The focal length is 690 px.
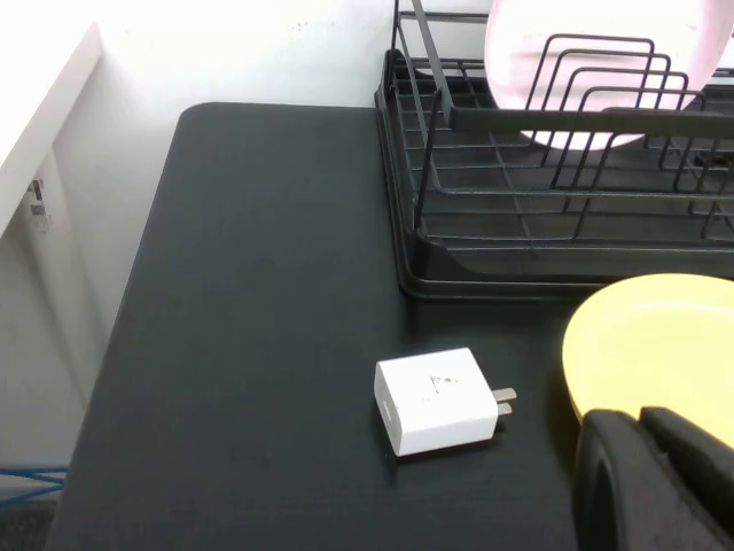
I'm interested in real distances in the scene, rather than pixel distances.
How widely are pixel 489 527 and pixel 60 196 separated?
59.3 centimetres

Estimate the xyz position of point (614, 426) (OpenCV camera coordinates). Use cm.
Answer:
(3.7, 2.1, 10.2)

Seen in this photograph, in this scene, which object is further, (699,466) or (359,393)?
(359,393)

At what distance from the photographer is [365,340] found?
1.457 feet

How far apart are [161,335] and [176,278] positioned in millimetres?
59

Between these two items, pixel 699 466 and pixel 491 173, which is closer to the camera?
pixel 699 466

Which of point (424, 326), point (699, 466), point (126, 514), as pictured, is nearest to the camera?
point (699, 466)

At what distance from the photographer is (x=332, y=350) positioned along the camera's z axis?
1.429 ft

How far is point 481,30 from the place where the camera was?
2.444 feet

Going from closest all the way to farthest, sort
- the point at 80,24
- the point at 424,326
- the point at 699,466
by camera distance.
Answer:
the point at 699,466, the point at 424,326, the point at 80,24

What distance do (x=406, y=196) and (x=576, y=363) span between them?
193 mm

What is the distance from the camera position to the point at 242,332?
1.464 ft

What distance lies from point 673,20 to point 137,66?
1.721 ft

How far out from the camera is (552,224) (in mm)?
533

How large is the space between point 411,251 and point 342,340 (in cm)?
8.5

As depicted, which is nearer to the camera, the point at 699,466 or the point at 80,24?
the point at 699,466

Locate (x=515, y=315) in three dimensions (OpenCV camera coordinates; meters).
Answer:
(0.103, 0.020, 0.469)

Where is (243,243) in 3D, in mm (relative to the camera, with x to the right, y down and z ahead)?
(-90, -31, 522)

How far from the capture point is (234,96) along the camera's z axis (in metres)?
0.769

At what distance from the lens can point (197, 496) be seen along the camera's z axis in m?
0.352

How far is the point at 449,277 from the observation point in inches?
18.70

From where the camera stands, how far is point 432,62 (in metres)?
0.441

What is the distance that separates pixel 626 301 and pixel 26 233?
60.7cm
